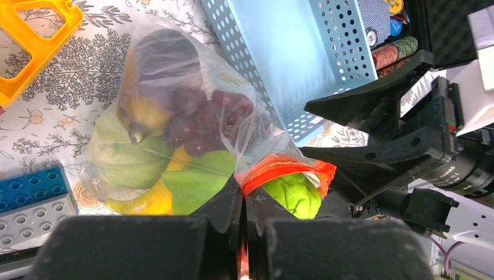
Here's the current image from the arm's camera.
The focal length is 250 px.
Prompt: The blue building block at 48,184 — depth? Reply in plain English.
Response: 0.274 meters or so.

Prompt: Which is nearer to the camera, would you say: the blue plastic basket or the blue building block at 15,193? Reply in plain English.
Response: Closer: the blue building block

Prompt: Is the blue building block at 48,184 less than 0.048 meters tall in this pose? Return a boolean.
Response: true

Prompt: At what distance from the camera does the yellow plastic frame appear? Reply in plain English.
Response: I'd estimate 0.255 meters.

